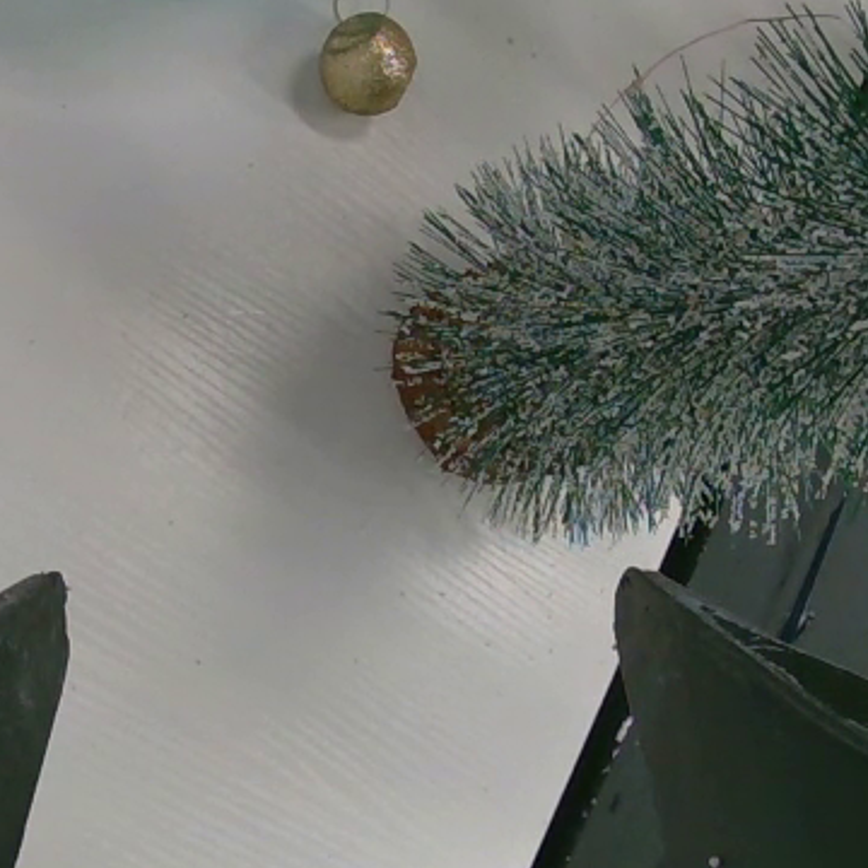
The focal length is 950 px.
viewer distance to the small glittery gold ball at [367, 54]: 13.9 in
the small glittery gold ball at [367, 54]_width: 1.4 in
